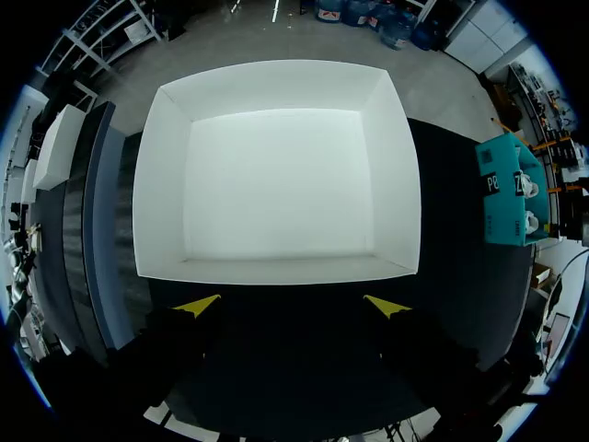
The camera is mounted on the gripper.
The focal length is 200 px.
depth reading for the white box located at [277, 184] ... 34.7 cm
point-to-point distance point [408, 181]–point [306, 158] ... 18.9 cm
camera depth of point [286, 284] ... 21.1 cm
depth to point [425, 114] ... 33.5 cm
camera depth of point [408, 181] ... 22.4 cm
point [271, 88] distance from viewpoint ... 28.1 cm
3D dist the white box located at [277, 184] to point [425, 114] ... 40.4 cm
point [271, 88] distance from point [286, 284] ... 31.6 cm
